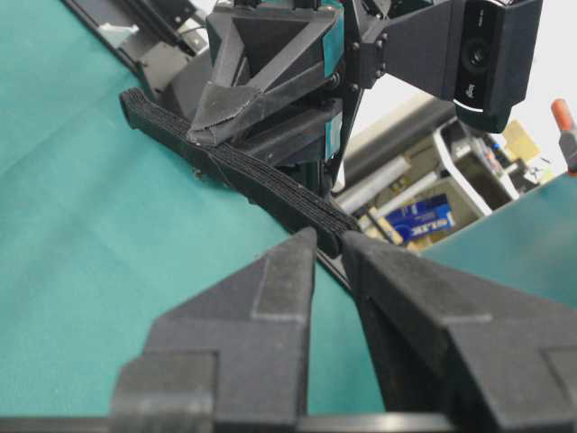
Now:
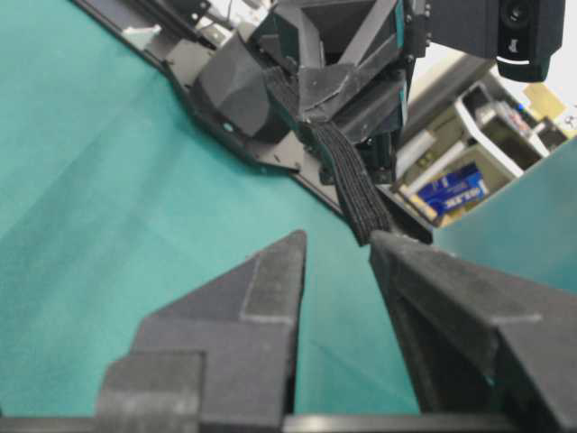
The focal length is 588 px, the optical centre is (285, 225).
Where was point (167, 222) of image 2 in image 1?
[113, 229]
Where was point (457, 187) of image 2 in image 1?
[426, 215]
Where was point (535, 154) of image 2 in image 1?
[505, 195]
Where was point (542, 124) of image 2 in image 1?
[514, 166]
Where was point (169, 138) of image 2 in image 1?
[130, 142]
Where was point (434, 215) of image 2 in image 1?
[399, 240]
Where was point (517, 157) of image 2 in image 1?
[487, 195]
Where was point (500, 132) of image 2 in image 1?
[473, 168]
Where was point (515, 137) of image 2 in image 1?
[487, 175]
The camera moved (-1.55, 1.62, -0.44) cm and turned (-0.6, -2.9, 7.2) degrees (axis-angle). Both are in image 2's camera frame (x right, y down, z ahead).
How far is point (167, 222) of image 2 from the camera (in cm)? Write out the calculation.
In image 1: (113, 229)
Lens distortion: small
With the camera's turn undone = (113, 229) rotated by (0.6, 2.9, -7.2) degrees = (146, 242)
Parallax in x = 146 − 167 = -21 px
Pixels from centre = 146 − 285 = -139 px
Depth = (focal length × move right − pixels from centre × move ahead) / parallax = (588 × (-1.55) − (-139) × (-0.44)) / (-21) = (-911.4 − 61.16) / (-21) = -972.56 / (-21) = 46.3 cm
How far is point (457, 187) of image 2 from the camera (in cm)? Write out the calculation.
In image 1: (426, 215)
Lens distortion: small
With the camera's turn undone = (426, 215) rotated by (0.6, 2.9, -7.2) degrees = (455, 189)
Parallax in x = 455 − 457 = -2 px, too small to triangulate
Estimated depth ≈ 304.3 cm
